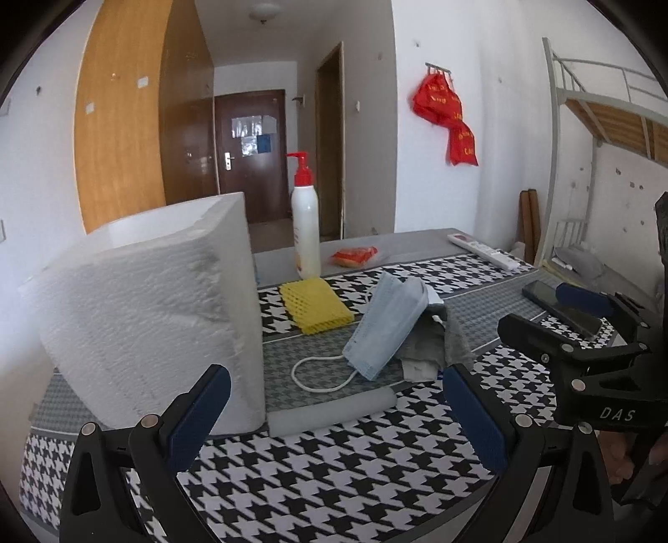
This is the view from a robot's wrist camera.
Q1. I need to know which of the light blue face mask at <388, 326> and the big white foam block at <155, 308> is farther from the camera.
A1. The light blue face mask

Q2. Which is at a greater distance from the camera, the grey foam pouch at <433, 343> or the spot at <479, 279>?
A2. The spot at <479, 279>

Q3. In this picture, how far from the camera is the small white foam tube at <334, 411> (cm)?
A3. 19.6 cm

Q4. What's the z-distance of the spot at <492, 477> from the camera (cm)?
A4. 13.0 cm

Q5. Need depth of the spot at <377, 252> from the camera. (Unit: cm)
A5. 50.5 cm

